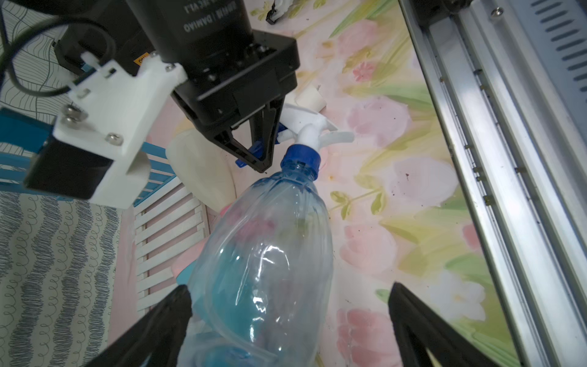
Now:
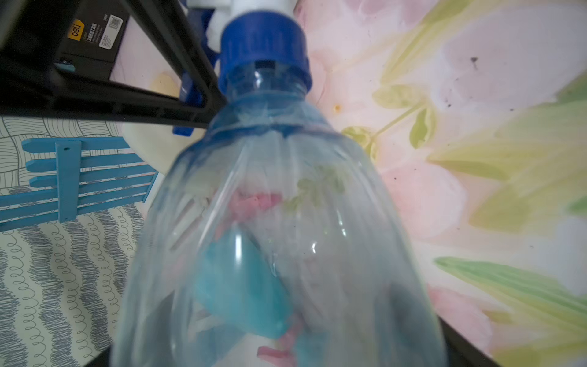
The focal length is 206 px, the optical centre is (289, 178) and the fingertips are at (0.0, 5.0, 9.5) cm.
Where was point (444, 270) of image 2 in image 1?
[381, 300]
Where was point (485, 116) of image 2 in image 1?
[410, 205]
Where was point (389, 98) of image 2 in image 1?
[362, 181]
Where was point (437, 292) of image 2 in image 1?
[374, 315]
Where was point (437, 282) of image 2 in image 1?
[376, 308]
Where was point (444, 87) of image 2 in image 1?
[392, 184]
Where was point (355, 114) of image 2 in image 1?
[341, 184]
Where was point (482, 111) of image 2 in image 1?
[409, 202]
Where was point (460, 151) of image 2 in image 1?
[396, 222]
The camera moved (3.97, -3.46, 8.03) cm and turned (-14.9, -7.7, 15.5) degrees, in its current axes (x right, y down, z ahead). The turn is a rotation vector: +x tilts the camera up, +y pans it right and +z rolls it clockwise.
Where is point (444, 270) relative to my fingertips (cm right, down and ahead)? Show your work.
Match in image 1: (381, 300)
Lens distortion: small, but non-square pixels can throw off triangulation
Depth: about 15.5 cm
Right of the camera: about 11.7 cm
Down from the camera: about 6.5 cm
Offset = (right, down, depth) - fingertips = (11.7, 6.5, 15.5) - (0.0, 5.0, 9.5) = (11.7, 1.5, 6.0) cm
Is that point where the fingertips would close? no
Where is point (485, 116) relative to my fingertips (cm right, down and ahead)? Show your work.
Match in image 1: (410, 205)
Lens distortion: small
Corrected for the turn = (410, 205) rotated by (14.9, 7.7, -15.5) degrees = (449, 110)
Shift in x = 449 - 485 = -36 px
Pixels from centre = 449 - 289 = 160 px
Depth = (focal length * move right - pixels from centre * move ahead) / shift = (206 * 3.97 - 160 * 8.03) / (-36) = (817.82 - 1284.8) / (-36) = -466.98 / (-36) = 13.0 cm
Right of the camera: about 12.4 cm
Down from the camera: about -3.7 cm
Offset = (right, down, depth) - fingertips = (12.4, -3.7, 13.0) - (0.0, 5.0, 9.5) = (12.4, -8.7, 3.5) cm
Is that point where the fingertips would close? no
